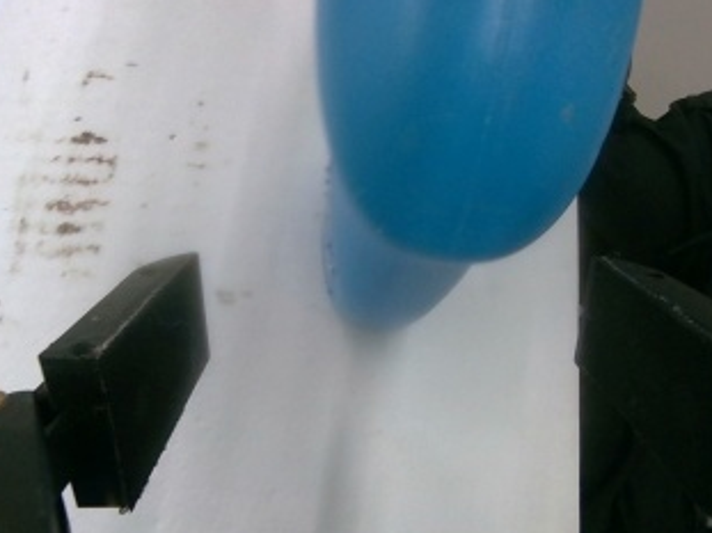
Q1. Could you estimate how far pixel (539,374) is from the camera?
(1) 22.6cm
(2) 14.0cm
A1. (1)

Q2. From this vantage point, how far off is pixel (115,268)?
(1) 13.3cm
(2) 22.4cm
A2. (2)

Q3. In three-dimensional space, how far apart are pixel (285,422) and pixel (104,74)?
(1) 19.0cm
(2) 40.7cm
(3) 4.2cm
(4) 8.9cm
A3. (1)

